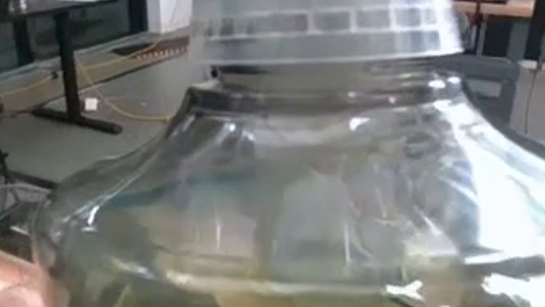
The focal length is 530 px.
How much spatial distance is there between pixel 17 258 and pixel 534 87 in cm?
422.6

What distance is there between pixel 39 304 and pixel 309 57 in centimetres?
52.1

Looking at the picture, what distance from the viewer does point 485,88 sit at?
9.933 ft

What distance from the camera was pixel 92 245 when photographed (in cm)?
7.0

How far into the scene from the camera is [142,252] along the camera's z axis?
6.8 cm

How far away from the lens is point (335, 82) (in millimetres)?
79

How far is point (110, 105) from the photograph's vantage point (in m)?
3.560

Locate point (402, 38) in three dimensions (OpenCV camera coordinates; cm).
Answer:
(1.9, -1.7, 7.8)

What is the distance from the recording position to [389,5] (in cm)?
7.8

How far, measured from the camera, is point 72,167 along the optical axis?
271.5 centimetres

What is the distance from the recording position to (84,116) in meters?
3.300

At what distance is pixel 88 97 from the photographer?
367.6 cm

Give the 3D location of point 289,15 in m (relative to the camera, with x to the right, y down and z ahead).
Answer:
(0.002, -0.020, 0.079)

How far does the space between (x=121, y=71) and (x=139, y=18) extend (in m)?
1.264

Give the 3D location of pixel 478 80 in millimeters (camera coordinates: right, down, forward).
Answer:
(1113, -392, 2898)
